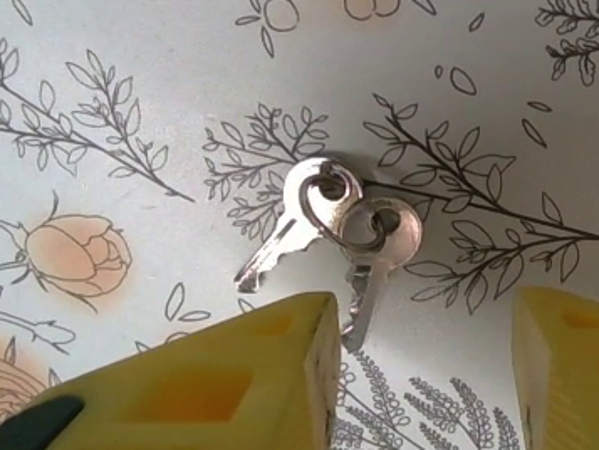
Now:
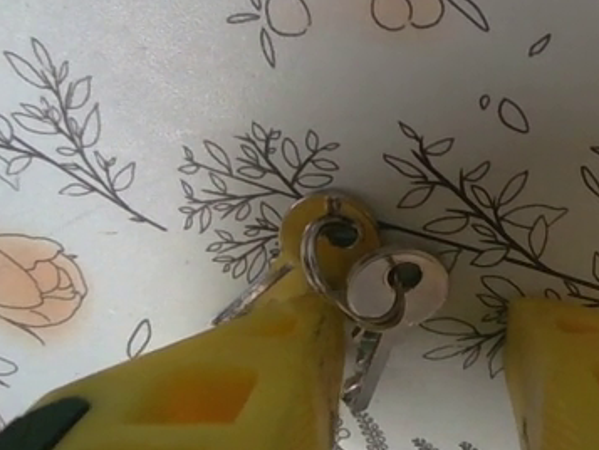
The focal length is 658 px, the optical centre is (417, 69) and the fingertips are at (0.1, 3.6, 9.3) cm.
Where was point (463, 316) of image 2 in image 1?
[441, 259]
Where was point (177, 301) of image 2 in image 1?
[204, 264]
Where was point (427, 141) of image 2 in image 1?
[396, 108]
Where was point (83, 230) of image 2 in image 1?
[127, 207]
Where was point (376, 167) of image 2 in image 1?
[358, 132]
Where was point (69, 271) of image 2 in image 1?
[117, 243]
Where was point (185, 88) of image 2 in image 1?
[205, 80]
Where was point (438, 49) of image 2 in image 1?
[398, 32]
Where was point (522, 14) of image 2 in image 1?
out of view
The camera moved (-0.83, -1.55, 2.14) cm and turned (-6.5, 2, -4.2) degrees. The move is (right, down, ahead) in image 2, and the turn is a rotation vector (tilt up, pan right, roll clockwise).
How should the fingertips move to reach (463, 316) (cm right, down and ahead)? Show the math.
Same point in image 1: (441, 259)
Lens distortion: small
With the camera's turn undone = (441, 259) rotated by (6.5, -2, 4.2) degrees = (407, 181)
Shift in y = 181 − 316 = -135 px
Pixels from centre = 181 − 69 = 112 px
Depth = (focal length × move down − pixels from centre × move ahead) / shift = (658 × (-1.55) − 112 × 2.14) / (-135) = (-1019.9 − 239.68) / (-135) = -1259.58 / (-135) = 9.3 cm
Right of the camera = (x − centre x) × depth / focal length = (463 − 417) × 9.3 / 658 = 0.7 cm
Down from the camera = (y − centre y) × depth / focal length = (316 − 69) × 9.3 / 658 = 3.5 cm
Offset = (right, down, depth) − fingertips = (0.7, 3.5, 9.3) − (0.1, 3.6, 9.3) = (0.6, -0.1, 0.0) cm
Is that point where the fingertips would close? yes
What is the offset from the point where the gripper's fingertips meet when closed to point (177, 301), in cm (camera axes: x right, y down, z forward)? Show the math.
Same point in image 1: (204, 264)
Lens distortion: small
With the camera's turn undone = (204, 264) rotated by (6.5, -2, 4.2) degrees = (173, 170)
Shift in y = 170 − 301 = -131 px
Pixels from centre = 170 − 69 = 101 px
Depth = (focal length × move down − pixels from centre × move ahead) / shift = (658 × (-1.55) − 101 × 2.14) / (-131) = (-1019.9 − 216.14) / (-131) = -1236.04 / (-131) = 9.4 cm
Right of the camera = (x − centre x) × depth / focal length = (177 − 417) × 9.4 / 658 = -3.4 cm
Down from the camera = (y − centre y) × depth / focal length = (301 − 69) × 9.4 / 658 = 3.3 cm
Offset = (right, down, depth) − fingertips = (-3.4, 3.3, 9.4) − (0.1, 3.6, 9.3) = (-3.5, -0.3, 0.1) cm
Is that point where the fingertips would close? maybe
